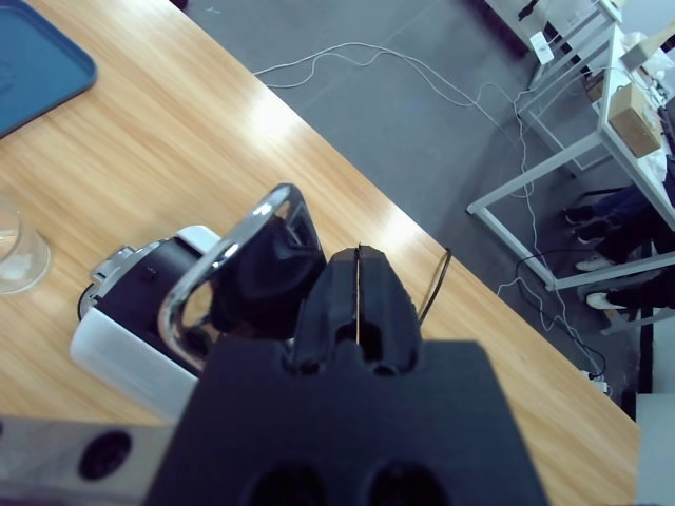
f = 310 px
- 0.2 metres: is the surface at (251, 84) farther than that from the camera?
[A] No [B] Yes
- B
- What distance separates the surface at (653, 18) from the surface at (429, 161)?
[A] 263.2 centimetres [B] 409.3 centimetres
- A
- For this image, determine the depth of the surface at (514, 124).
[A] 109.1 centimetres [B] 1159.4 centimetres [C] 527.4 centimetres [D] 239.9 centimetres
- D
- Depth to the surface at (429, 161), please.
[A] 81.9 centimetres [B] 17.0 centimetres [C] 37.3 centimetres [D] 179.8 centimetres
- D
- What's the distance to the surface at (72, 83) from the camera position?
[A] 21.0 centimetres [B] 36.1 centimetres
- B
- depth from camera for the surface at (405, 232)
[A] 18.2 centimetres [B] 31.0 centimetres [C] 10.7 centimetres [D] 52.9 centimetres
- D
